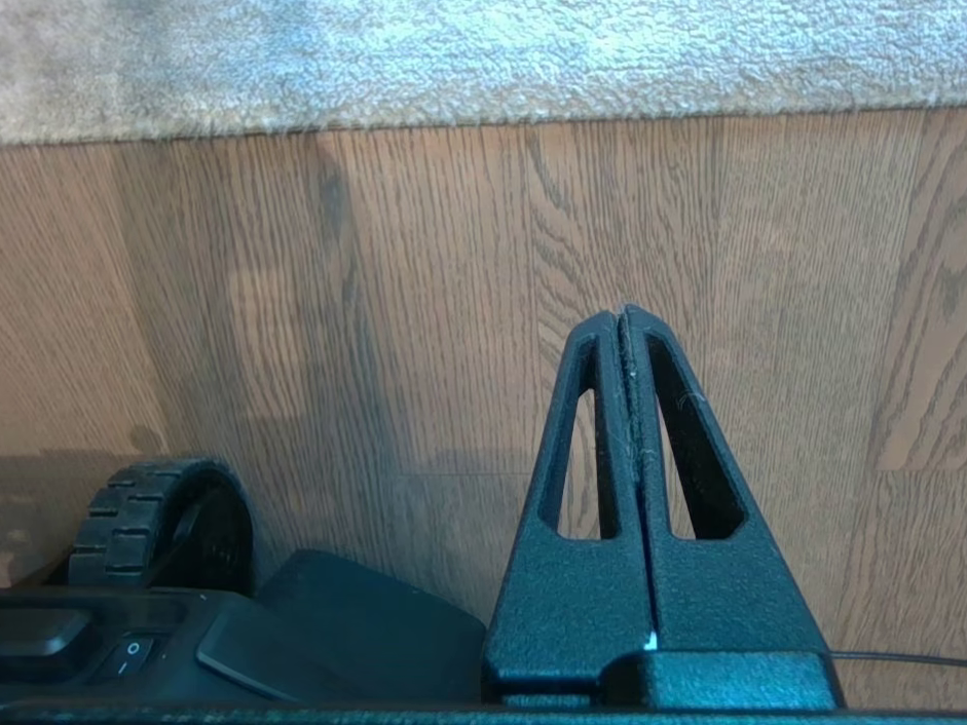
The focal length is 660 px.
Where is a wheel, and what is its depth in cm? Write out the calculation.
Position in the image: (163, 536)
Opposite edges: (85, 519), (251, 526)
Apparent size = √((251 − 85)² + (526 − 519)²) = 166 px
Real size ≈ 12.0 cm
Depth = focal length × real size / apparent size = 660 × 12.0 / 166 = 47.7 cm
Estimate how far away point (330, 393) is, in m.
0.516
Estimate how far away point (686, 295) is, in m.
0.465
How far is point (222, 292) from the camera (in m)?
0.485
